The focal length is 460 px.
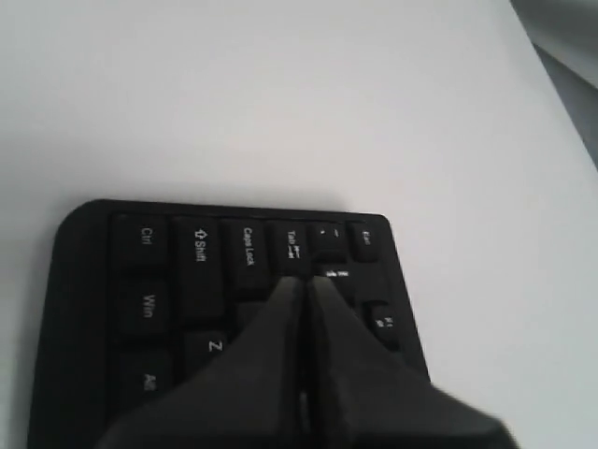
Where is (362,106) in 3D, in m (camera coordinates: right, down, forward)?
(0.039, -0.061, 0.280)

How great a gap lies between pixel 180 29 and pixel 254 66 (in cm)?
4.1

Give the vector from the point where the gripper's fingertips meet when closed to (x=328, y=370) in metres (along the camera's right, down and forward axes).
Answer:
(0.003, -0.008, -0.048)

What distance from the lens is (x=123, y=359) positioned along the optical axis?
142 millimetres

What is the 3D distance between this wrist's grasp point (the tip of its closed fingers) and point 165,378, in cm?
5.3

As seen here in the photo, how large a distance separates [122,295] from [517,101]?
13.73 inches

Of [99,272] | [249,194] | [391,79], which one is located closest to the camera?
[99,272]

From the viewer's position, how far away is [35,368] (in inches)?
5.44

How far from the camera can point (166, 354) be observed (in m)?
0.147

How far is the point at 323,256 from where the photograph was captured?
19.1 cm

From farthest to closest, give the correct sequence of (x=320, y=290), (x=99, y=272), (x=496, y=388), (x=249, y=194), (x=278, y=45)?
(x=278, y=45)
(x=496, y=388)
(x=249, y=194)
(x=99, y=272)
(x=320, y=290)

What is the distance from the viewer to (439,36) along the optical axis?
364 millimetres

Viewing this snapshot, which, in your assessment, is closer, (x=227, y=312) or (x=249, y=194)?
(x=227, y=312)

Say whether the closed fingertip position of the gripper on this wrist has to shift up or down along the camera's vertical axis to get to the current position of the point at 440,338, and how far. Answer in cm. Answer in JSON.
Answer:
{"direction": "down", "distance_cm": 3.3}

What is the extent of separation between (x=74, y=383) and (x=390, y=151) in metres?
0.202

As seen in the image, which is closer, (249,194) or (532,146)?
(249,194)

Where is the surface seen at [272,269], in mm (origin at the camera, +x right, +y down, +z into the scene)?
(-10, 25, 178)

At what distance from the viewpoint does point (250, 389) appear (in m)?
0.065

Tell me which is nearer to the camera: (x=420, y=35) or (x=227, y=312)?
(x=227, y=312)

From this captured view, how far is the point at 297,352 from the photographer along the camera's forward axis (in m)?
0.085

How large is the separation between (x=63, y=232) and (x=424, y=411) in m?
0.137

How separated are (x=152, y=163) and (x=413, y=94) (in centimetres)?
19.1

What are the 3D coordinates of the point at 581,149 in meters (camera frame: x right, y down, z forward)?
(0.244, -0.049, 0.400)

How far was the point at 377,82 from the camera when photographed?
0.976 ft

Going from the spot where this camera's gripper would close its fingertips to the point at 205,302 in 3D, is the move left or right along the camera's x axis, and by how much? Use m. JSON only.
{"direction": "left", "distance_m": 0.034}

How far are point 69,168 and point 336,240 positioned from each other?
10.9 centimetres

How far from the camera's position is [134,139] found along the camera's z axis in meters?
0.195
